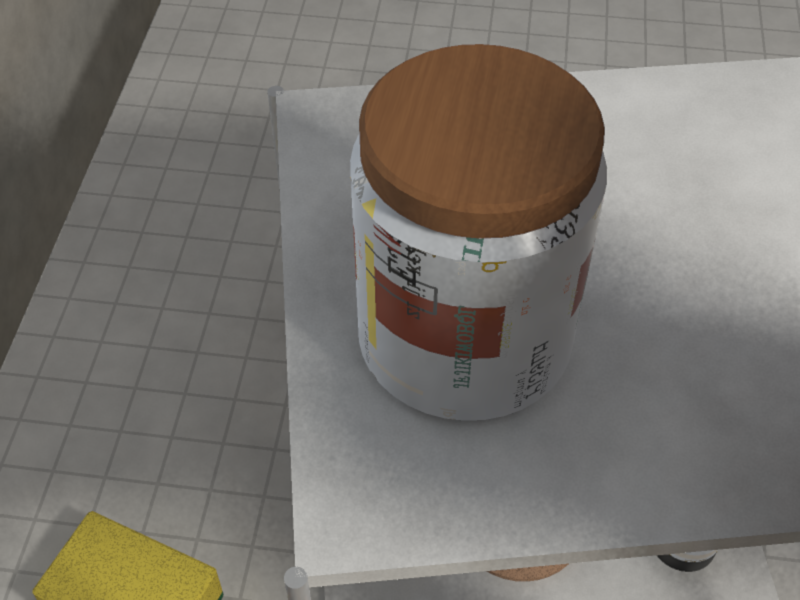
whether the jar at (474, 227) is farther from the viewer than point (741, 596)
No.
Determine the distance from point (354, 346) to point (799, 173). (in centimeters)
About 22.1 cm.
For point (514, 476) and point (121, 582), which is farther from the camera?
Point (121, 582).
